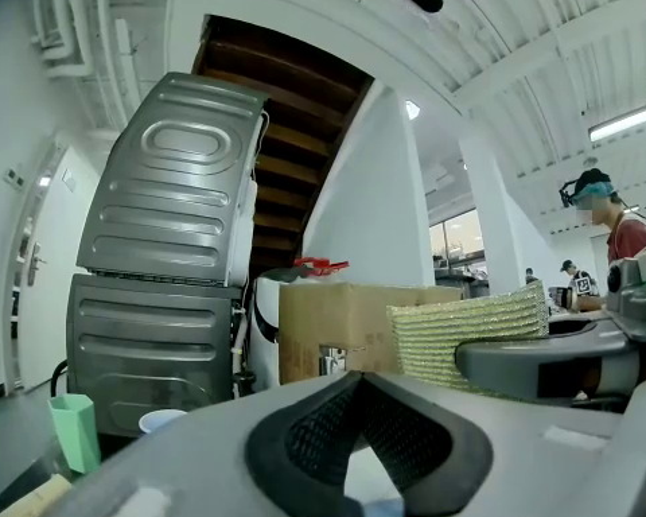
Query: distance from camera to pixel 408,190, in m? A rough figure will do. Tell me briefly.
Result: I'd say 1.04 metres.
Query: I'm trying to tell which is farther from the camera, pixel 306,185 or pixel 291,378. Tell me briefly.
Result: I think pixel 306,185.
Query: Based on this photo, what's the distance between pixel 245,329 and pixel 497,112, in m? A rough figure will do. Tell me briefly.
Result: Around 2.63 metres.
